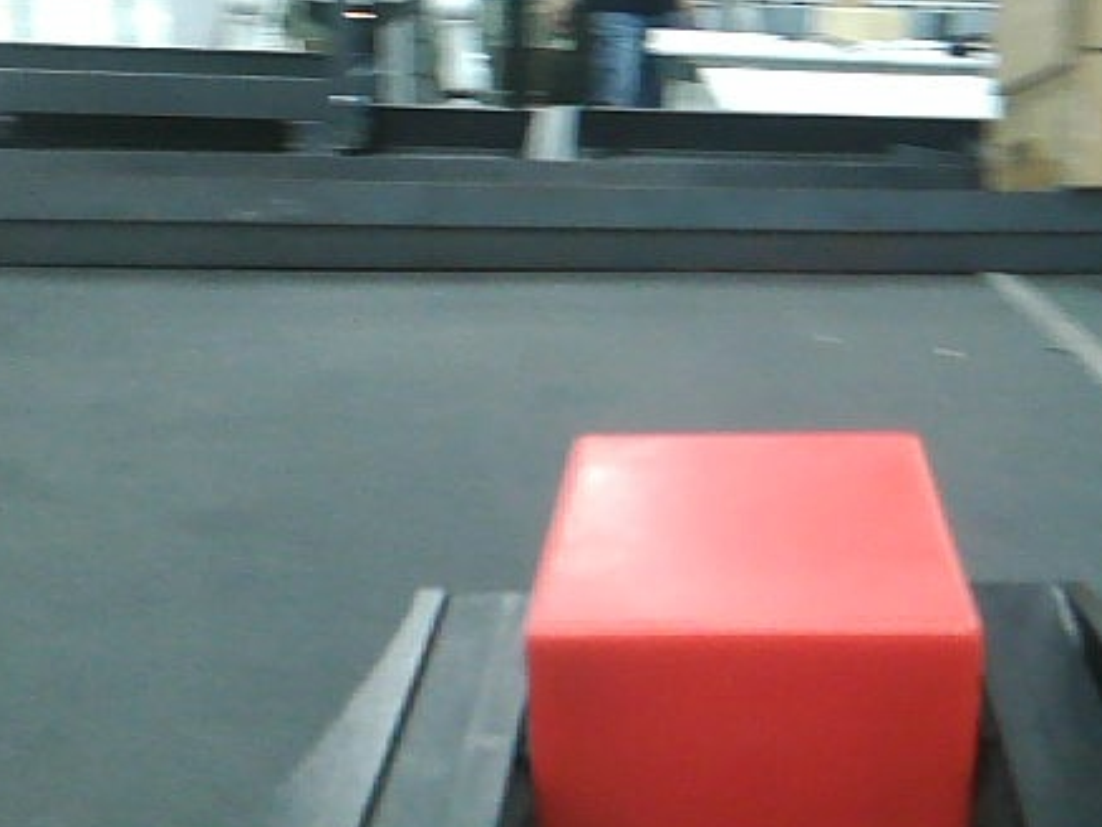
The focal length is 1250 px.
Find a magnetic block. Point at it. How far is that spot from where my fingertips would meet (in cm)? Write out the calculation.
Where the fingertips would meet: pixel (736, 643), depth ≈ 12.0 cm
Magnetic block: pixel (755, 631), depth ≈ 9.1 cm
Ahead = object depth - fingertip depth = 9.1 - 12.0 = -2.9 cm
Right of the fingertips ≈ 0.1 cm
Down from the fingertips ≈ -0.8 cm
Total distance = √(ahead² + right² + down²) = √((-2.9)² + 0.1² + (-0.8)²) = 3.0 cm
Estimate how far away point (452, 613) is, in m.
0.111
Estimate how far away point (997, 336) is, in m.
1.017
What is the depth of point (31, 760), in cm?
50.7
